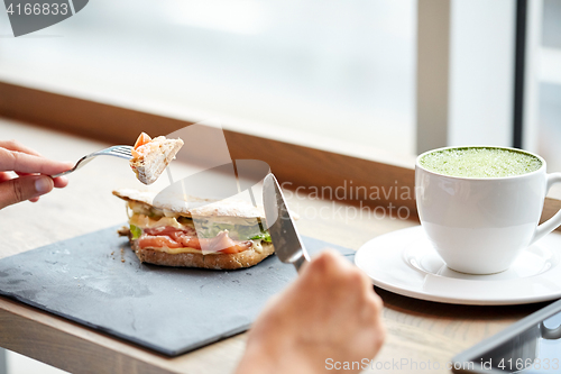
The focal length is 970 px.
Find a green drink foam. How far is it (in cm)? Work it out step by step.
Position in the image: (480, 162)
Edge pixels: (420, 161), (541, 163)
Size in pixels = sqrt((541 - 420)^2 + (163 - 161)^2) = 121 px
Actual size: about 9.3 cm
Distance = focal length * actual size / size in pixels = 970 * 9.3 / 121 = 74.6 cm
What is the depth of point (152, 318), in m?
0.720
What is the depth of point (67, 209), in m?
0.992
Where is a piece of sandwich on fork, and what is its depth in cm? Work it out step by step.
Position in the image: (153, 156)
Edge pixels: (136, 173), (169, 139)
Size in pixels = sqrt((169 - 136)^2 + (173 - 139)^2) = 47 px
Actual size: about 3.9 cm
Distance = focal length * actual size / size in pixels = 970 * 3.9 / 47 = 80.5 cm
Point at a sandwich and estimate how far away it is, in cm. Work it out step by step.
Position in the image: (195, 231)
Edge pixels: (129, 221), (272, 244)
Size in pixels = sqrt((272 - 129)^2 + (244 - 221)^2) = 145 px
Actual size: about 12.3 cm
Distance = focal length * actual size / size in pixels = 970 * 12.3 / 145 = 82.3 cm
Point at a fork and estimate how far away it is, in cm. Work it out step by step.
Position in the image: (100, 153)
Edge pixels: (51, 175), (131, 147)
Size in pixels = sqrt((131 - 51)^2 + (175 - 147)^2) = 85 px
Actual size: about 7.1 cm
Distance = focal length * actual size / size in pixels = 970 * 7.1 / 85 = 81.0 cm
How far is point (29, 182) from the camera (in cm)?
86.0
